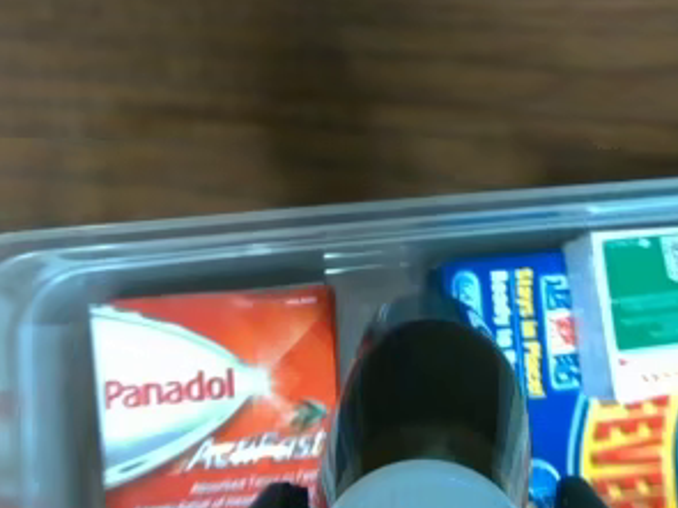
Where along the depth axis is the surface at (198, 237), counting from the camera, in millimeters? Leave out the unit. 262
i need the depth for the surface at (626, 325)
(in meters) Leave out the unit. 0.220
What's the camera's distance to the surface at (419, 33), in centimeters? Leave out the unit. 27.6
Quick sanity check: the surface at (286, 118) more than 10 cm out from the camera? Yes.
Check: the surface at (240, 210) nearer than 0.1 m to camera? No.
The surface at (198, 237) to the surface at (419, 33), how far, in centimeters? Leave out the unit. 11.0
